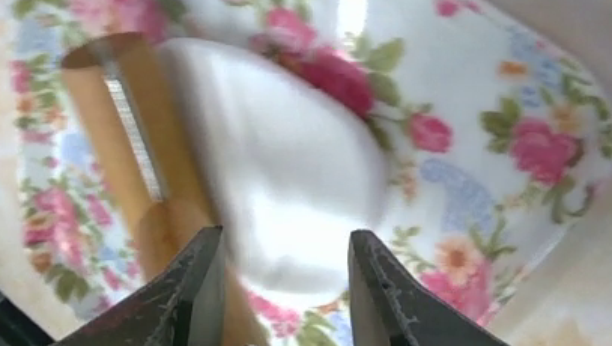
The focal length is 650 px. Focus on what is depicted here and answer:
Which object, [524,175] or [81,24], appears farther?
[81,24]

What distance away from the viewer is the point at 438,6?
0.528 ft

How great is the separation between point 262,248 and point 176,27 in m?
0.084

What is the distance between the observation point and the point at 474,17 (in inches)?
6.19

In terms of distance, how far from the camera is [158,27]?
0.755 feet

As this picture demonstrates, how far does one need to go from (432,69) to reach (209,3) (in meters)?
0.079

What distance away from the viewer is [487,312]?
0.198m

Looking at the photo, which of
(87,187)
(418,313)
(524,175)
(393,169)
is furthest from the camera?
(87,187)

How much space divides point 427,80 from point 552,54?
0.112ft

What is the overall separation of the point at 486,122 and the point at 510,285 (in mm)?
51

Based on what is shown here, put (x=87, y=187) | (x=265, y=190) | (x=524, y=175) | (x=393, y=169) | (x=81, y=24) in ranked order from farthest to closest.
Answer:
(x=87, y=187)
(x=81, y=24)
(x=265, y=190)
(x=393, y=169)
(x=524, y=175)

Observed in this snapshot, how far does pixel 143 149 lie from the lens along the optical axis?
0.699 ft

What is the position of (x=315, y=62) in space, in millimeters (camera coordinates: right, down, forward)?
(3, -33, 193)

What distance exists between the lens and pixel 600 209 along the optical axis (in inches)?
6.40

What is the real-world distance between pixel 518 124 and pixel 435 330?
0.295 feet

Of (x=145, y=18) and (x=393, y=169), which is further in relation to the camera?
(x=145, y=18)

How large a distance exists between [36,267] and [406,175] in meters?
0.273

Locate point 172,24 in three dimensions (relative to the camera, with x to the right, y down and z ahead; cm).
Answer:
(-4.7, -5.2, 22.5)

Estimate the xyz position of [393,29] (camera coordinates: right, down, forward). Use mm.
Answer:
(23, -38, 172)

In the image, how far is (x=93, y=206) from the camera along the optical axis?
1.076 ft

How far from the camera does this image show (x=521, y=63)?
0.156 meters

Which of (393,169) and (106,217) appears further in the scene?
(106,217)

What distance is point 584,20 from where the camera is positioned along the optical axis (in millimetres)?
142
